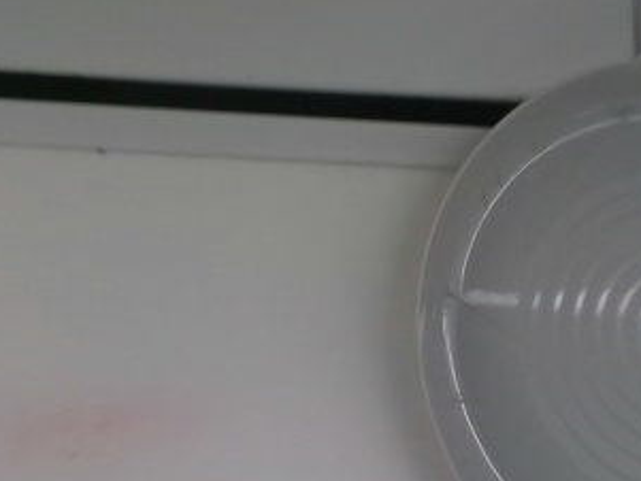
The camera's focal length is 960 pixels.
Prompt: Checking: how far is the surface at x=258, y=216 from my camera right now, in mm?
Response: 341 mm

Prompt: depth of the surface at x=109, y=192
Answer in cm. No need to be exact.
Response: 34 cm

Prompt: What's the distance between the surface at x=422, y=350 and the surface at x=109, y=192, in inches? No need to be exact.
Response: 5 in

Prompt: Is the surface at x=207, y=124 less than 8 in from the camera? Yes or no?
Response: no

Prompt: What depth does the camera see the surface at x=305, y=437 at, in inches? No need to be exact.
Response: 13 in

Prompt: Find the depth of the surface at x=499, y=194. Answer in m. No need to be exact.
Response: 0.34 m

